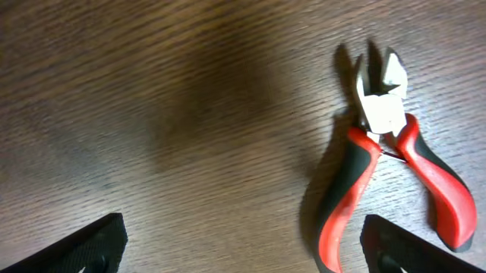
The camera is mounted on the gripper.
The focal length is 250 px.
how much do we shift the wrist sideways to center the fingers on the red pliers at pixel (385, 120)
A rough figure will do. Right by 5 cm
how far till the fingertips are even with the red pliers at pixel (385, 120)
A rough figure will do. Roughly 1 cm
